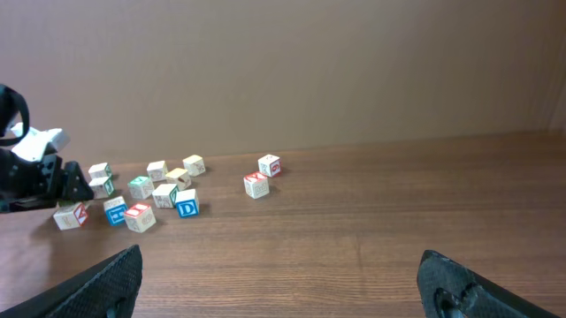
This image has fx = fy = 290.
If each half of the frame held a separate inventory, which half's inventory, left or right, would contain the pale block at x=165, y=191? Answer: left
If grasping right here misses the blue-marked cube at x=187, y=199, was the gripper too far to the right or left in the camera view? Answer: right
